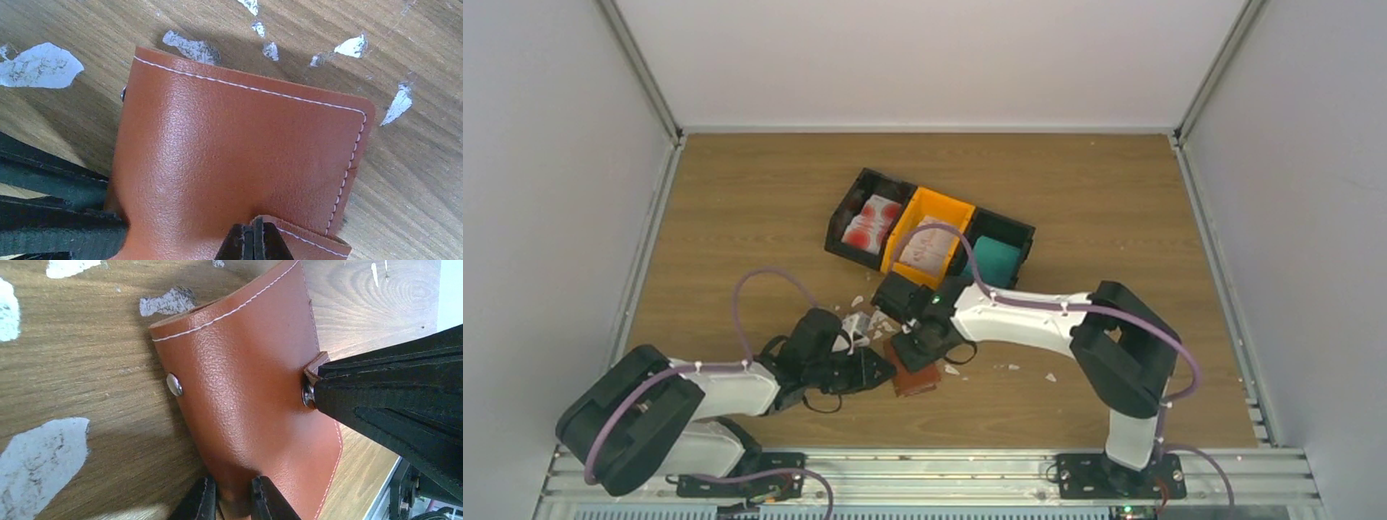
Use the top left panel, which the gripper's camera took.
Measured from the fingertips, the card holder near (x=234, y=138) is 3 centimeters away.
